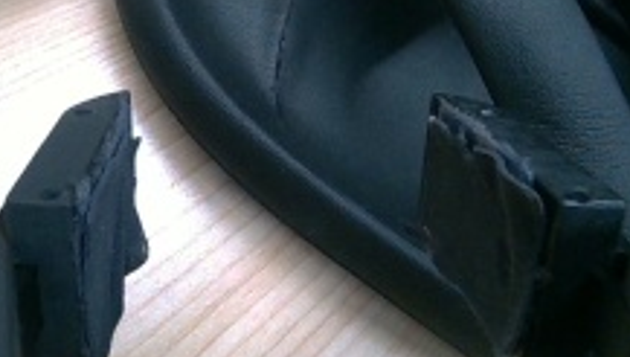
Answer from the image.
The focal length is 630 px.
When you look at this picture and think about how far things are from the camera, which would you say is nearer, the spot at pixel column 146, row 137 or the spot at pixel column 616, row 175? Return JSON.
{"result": "spot at pixel column 616, row 175"}

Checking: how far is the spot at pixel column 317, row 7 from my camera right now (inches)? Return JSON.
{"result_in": 6.9}

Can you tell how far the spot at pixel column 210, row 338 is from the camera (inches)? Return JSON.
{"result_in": 5.9}

